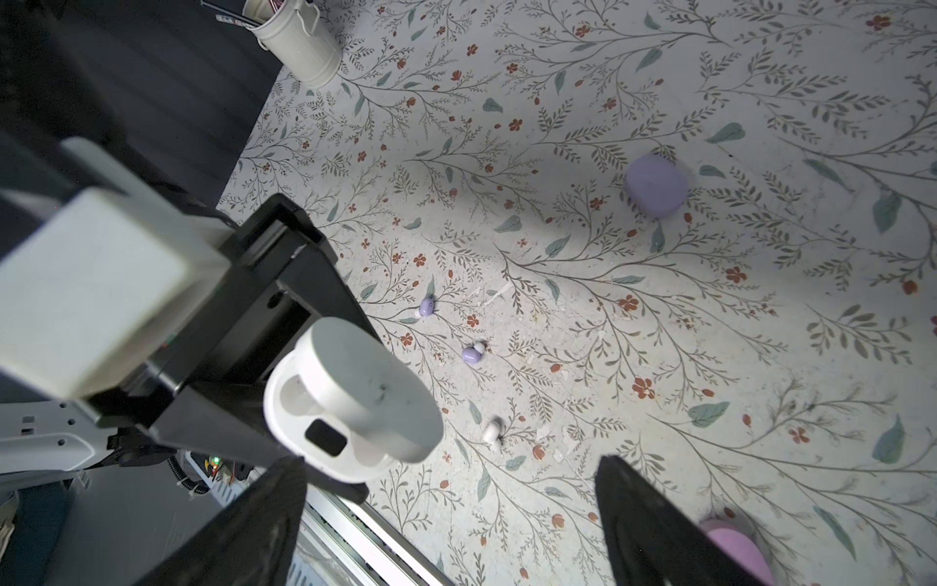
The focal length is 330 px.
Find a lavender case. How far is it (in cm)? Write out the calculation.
Position in the image: (656, 185)
Opposite edges: (632, 162), (679, 207)
Apparent span = √((679 − 632)² + (207 − 162)²) = 65 px
Real span ≈ 6.1 cm
Depth = focal length × real span / apparent span = 330 × 6.1 / 65 = 31.0 cm
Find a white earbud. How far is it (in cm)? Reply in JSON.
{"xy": [492, 430], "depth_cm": 33.6}
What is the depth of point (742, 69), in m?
0.329
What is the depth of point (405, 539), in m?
0.362
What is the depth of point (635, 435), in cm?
30.1
